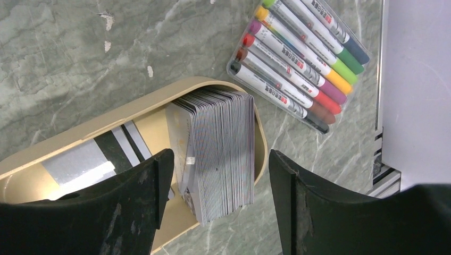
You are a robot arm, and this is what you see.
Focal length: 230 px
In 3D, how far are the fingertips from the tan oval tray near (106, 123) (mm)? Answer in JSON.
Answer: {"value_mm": 72}
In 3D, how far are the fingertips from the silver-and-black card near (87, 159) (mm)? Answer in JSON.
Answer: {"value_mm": 101}
